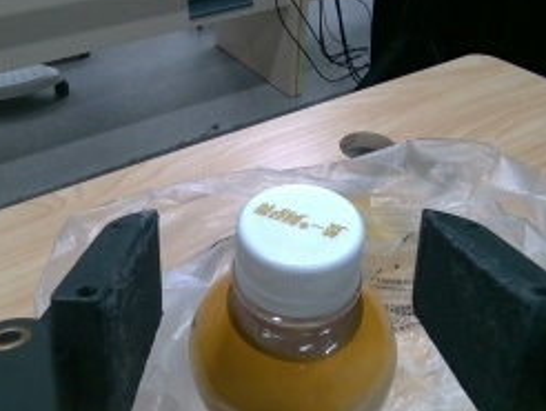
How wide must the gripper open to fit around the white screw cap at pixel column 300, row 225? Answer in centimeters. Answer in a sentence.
Measured across, the white screw cap at pixel column 300, row 225 comes to 3cm.
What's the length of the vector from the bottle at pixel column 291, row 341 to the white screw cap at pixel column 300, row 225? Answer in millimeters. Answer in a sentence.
From the bottle at pixel column 291, row 341 to the white screw cap at pixel column 300, row 225 it is 28mm.
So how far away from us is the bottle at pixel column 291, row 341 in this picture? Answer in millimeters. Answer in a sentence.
The bottle at pixel column 291, row 341 sits 115mm from the camera.
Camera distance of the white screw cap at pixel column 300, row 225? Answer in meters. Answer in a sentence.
Seen from the camera, the white screw cap at pixel column 300, row 225 lies at a depth of 0.11m.
